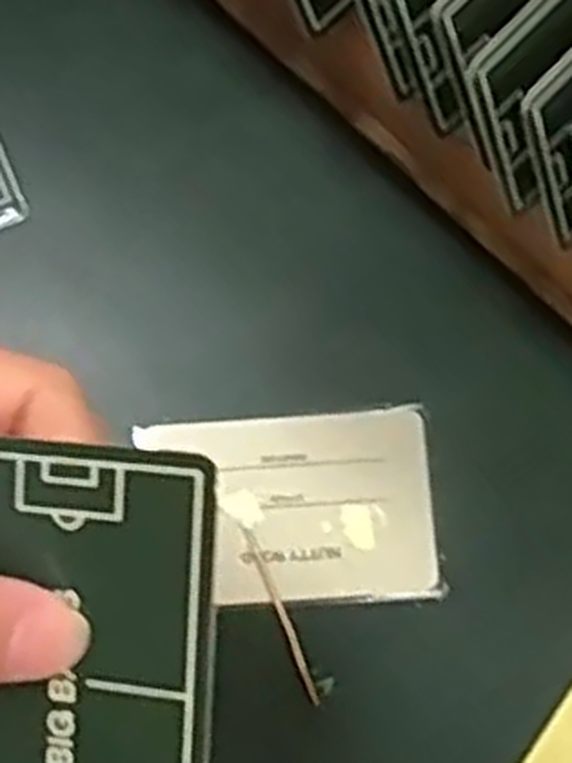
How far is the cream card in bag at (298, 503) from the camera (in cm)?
34.1
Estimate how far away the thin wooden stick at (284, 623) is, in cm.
33.4
